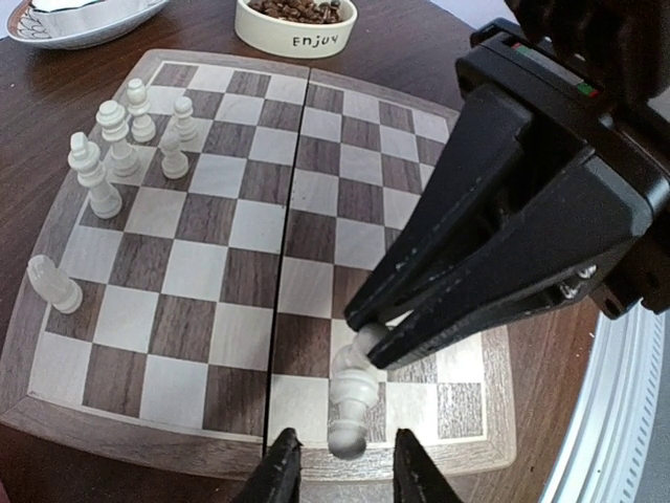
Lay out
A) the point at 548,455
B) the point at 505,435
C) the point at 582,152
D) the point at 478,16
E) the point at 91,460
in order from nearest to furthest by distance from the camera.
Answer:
the point at 582,152 → the point at 91,460 → the point at 505,435 → the point at 548,455 → the point at 478,16

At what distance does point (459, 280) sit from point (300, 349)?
0.340 ft

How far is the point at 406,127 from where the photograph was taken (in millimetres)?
260

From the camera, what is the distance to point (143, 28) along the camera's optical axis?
275 mm

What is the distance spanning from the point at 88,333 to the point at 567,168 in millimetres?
196

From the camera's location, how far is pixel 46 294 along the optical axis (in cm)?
11.6

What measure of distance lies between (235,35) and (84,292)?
0.295 meters

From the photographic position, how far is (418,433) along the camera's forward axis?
6.39 inches

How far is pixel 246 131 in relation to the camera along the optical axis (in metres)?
0.214

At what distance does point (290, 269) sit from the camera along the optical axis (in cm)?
18.1

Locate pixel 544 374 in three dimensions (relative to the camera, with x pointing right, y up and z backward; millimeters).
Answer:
(151, -85, -228)

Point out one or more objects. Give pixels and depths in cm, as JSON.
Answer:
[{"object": "knight", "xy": [53, 285], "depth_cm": 11.7}, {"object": "cream bowl", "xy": [295, 40], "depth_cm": 28.4}]

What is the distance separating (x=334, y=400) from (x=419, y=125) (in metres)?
0.232

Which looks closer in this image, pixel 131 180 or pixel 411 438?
pixel 411 438

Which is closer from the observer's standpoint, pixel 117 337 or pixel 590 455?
pixel 117 337

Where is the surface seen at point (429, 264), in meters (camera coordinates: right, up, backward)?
(0.024, -0.001, -0.098)

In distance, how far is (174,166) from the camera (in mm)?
179

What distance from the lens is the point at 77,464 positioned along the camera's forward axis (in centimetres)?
12.6
